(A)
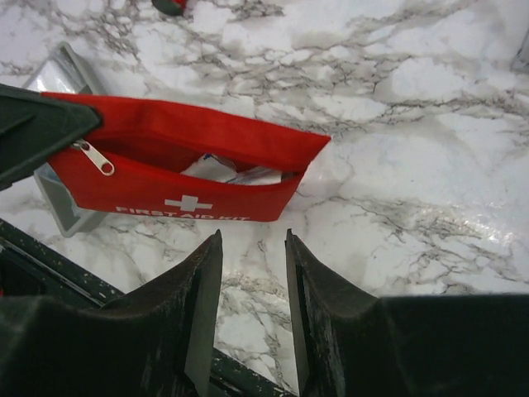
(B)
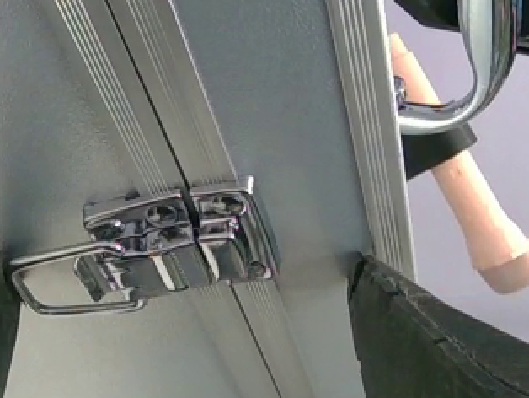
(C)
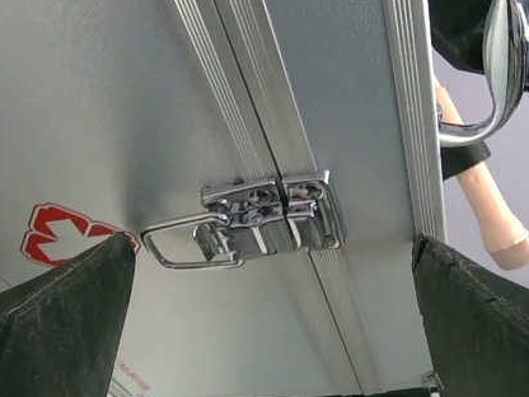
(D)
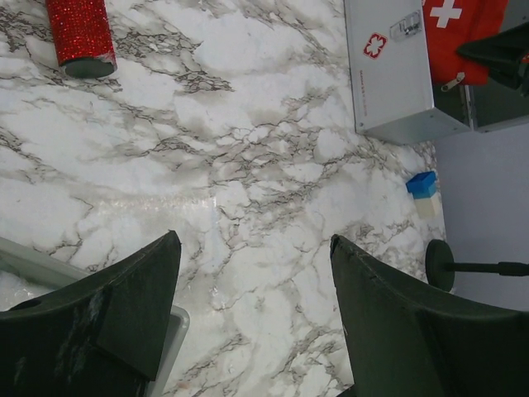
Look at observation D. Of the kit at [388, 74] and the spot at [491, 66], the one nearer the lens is the spot at [491, 66].
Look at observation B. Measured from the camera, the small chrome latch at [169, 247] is 5.3 inches away.
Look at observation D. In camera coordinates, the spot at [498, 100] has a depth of 20.0 inches.
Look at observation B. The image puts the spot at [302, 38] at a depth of 4.4 inches.
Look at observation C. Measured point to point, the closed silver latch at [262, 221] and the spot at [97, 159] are 1.9 inches apart.
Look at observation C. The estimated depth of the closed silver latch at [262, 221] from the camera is 5.5 inches.
